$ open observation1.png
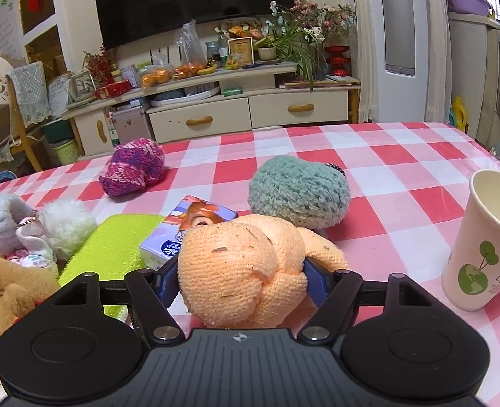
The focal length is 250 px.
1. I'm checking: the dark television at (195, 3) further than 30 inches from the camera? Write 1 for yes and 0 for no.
1
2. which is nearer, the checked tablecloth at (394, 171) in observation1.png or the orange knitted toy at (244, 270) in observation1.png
the orange knitted toy
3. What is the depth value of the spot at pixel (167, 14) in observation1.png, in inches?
42.5 inches
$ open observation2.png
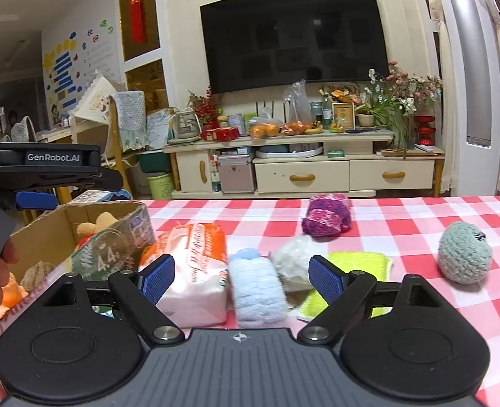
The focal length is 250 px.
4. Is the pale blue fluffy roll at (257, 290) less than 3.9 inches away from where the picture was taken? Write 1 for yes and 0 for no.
0
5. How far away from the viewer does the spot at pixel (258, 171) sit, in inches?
55.9 inches
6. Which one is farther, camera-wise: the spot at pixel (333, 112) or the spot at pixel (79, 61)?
the spot at pixel (79, 61)
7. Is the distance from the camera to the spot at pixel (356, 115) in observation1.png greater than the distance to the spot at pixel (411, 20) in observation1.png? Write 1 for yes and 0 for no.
1
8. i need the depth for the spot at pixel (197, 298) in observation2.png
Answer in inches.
9.0 inches
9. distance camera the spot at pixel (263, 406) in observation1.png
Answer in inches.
1.6 inches
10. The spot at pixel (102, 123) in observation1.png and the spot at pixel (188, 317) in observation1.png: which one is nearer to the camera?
the spot at pixel (188, 317) in observation1.png
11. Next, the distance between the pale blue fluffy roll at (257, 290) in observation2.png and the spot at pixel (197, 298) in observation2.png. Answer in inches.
2.3 inches
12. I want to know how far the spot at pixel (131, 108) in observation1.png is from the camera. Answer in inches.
45.9 inches
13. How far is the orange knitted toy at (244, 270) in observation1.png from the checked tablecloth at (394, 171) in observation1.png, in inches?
9.6 inches
